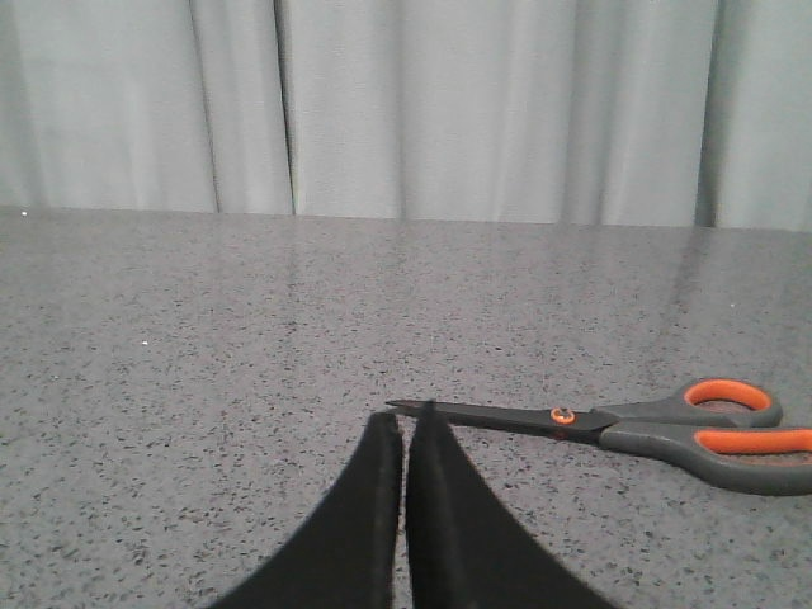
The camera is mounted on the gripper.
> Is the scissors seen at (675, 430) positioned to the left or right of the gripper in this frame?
right
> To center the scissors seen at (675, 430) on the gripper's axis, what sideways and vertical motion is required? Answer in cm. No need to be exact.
right by 12 centimetres / down by 9 centimetres
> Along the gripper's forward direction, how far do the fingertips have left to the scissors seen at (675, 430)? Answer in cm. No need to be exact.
14 centimetres
